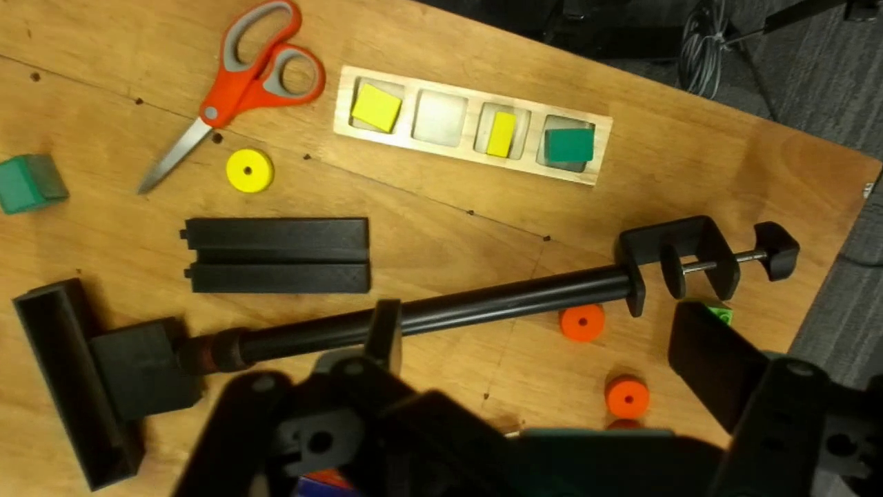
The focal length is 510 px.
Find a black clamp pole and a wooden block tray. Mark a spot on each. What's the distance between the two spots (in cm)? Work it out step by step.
Black clamp pole: at (510, 304), depth ≈ 40.1 cm
Wooden block tray: at (437, 143), depth ≈ 40.6 cm
Difference in the image plane ≈ 14.0 cm
Depth difference = 40.6 - 40.1 = 0.5 cm
Straight-line distance = √(difference in the image plane² + depth difference²) = √(14.0² + 0.5²) = 14.0 cm
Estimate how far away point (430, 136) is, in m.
0.406
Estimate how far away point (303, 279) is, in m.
0.435
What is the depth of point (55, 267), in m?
0.456
